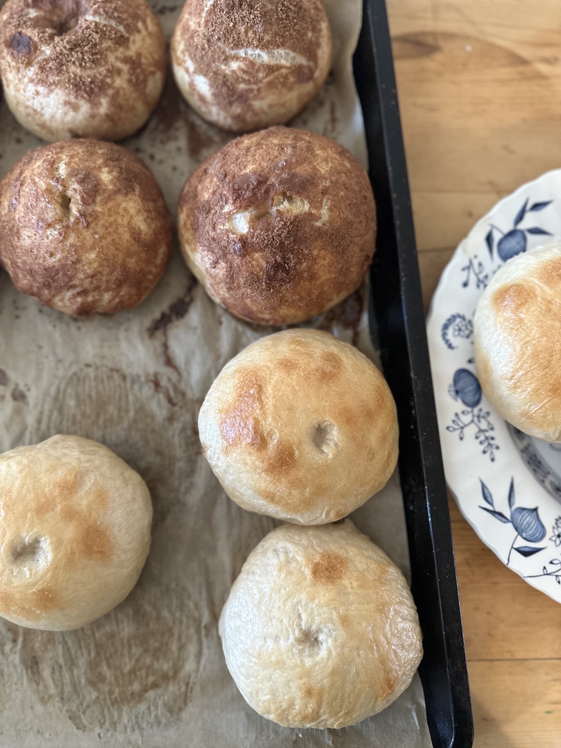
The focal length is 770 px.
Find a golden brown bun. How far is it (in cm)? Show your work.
Location: (319, 627)
Opposite edges: (301, 527), (339, 726)
Size in pixels = √((339 - 301)² + (726 - 527)²) = 203 px
Actual size ≈ 10.0 cm
Depth = focal length × actual size / size in pixels = 770 × 10.0 / 203 = 37.9 cm
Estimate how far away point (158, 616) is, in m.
0.416
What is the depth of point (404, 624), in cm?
38.5
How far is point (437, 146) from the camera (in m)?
0.474
